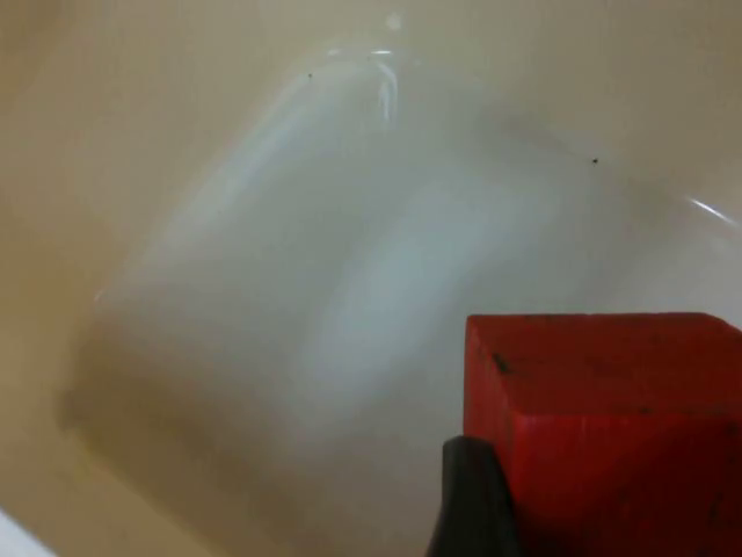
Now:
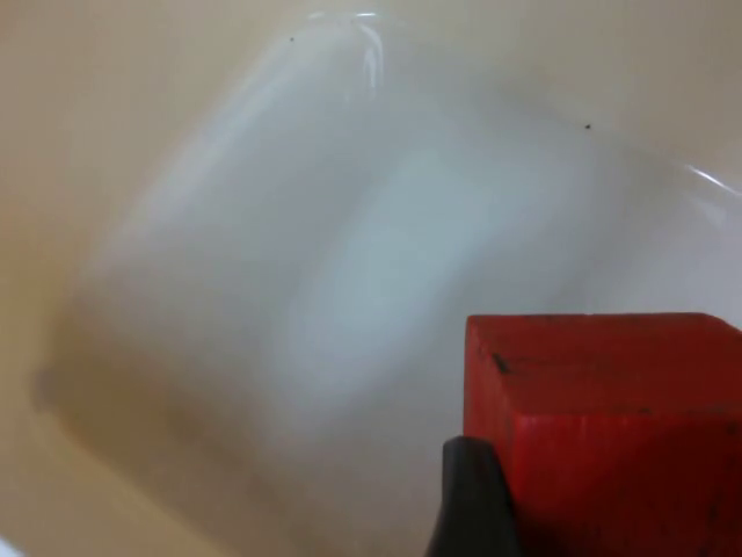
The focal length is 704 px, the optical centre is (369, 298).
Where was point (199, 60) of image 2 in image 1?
[224, 94]
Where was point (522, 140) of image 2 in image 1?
[530, 172]
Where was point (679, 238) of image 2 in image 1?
[682, 267]
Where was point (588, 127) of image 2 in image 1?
[595, 161]
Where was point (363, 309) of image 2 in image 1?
[377, 332]
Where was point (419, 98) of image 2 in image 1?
[431, 130]
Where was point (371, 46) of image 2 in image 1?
[386, 81]
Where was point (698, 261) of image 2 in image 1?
[700, 290]
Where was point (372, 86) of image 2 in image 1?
[387, 119]
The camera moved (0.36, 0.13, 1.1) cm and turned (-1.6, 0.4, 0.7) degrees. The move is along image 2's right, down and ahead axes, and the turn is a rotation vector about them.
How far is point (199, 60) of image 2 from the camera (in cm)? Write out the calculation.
Match in image 1: (224, 94)
Lens distortion: small
Without the rotation = (224, 94) rotated by (1.6, -0.4, -0.7) degrees = (215, 74)
Shift in x = 215 - 199 = 16 px
Pixels from centre = 215 - 369 = -154 px
Depth = (focal length * move right - pixels from centre * move ahead) / shift = (704 * 0.36 - (-154) * 1.1) / 16 = (253.44 - (-169.4)) / 16 = 422.84 / 16 = 26.4 cm
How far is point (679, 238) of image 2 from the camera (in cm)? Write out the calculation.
Match in image 1: (682, 267)
Lens distortion: small
Without the rotation = (682, 267) rotated by (1.6, -0.4, -0.7) degrees = (676, 244)
Shift in y = 244 - 238 = 6 px, too small to triangulate
Depth by eye: about 26.8 cm
